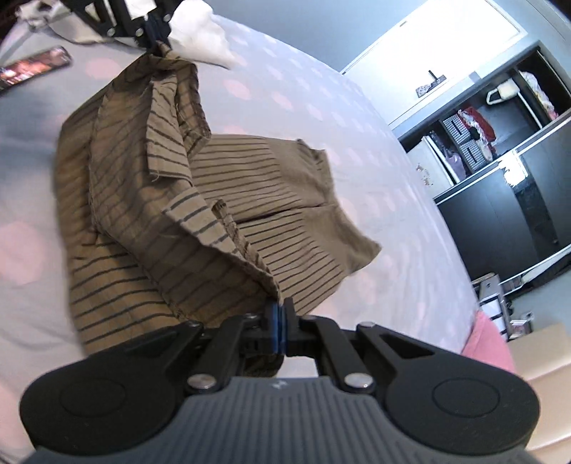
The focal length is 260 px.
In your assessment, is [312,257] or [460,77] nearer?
[312,257]

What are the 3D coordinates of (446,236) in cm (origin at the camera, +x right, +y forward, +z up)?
(80.8, 111.2, 0.0)

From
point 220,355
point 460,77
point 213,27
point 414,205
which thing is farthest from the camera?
point 460,77

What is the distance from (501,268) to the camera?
1.603 meters

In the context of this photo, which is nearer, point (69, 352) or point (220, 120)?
point (69, 352)

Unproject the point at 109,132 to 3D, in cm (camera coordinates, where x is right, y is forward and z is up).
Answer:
(-12.7, 15.6, 7.7)

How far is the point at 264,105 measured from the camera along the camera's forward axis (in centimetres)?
51.9

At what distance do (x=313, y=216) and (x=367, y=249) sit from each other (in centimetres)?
11.5

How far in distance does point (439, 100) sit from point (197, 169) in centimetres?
226.0

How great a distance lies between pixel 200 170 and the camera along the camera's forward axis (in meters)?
0.325

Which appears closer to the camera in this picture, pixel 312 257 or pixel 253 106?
pixel 312 257

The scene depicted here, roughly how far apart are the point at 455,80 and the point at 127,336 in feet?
8.219

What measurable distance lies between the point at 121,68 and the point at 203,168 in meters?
0.238

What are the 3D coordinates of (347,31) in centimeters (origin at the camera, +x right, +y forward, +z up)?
(56.6, 169.1, 172.3)

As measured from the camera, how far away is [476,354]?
64.9 centimetres

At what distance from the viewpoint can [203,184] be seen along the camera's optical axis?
1.050ft

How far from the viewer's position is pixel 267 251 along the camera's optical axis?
1.112 ft

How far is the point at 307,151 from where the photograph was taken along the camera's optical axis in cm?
48.1

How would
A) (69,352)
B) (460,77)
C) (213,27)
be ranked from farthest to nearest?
(460,77), (213,27), (69,352)

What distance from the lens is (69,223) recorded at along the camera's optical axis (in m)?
0.182

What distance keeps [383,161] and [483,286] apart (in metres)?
1.291

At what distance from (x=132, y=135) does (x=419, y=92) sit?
2.401 metres

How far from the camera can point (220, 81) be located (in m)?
0.454
